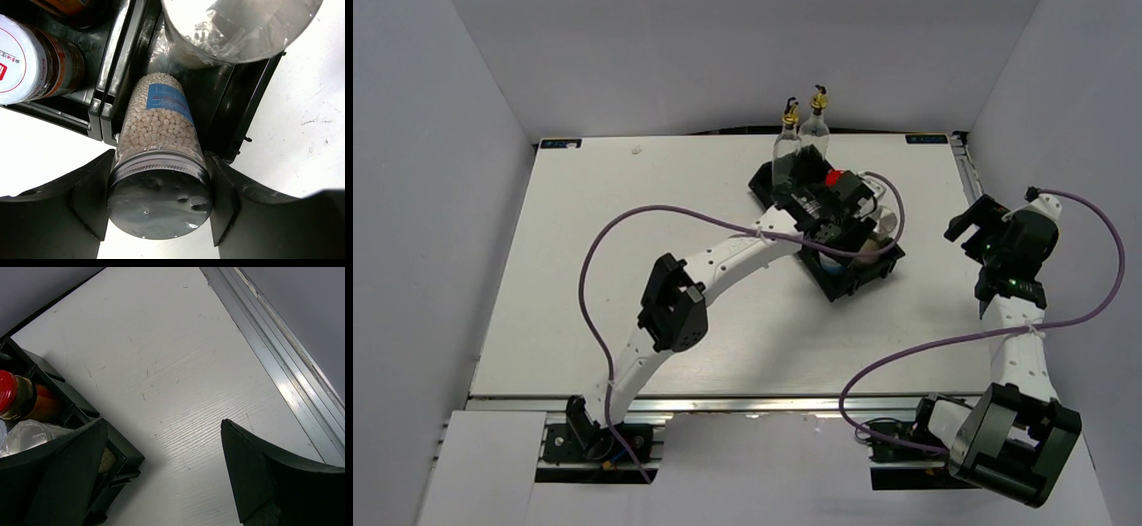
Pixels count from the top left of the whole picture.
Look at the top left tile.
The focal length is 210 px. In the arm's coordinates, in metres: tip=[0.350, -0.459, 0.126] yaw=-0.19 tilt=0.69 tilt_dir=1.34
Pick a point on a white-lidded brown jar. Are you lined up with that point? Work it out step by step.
White-lidded brown jar: at (16, 59)
Going straight down, the gripper lands at: (160, 155)
Gap right in the picture: about -0.109 m
Gap up in the picture: about 0.069 m
Picture right, in the arm's axes = (cos(yaw), sin(yaw)) = (cos(-0.19), sin(-0.19)) = (0.982, -0.189)
Picture up, in the arm's axes = (-sin(yaw), cos(yaw)) = (0.189, 0.982)
Move = gap right * picture right + gap up * picture up = -0.109 * (0.982, -0.189) + 0.069 * (0.189, 0.982) = (-0.094, 0.088) m
New position = tip + move = (0.350, -0.459) + (-0.094, 0.088) = (0.256, -0.371) m
Distance to move = sqrt((-0.094)^2 + 0.088^2) = 0.129 m
Lined up (within 0.02 m)? 0.129 >= 0.02, so no
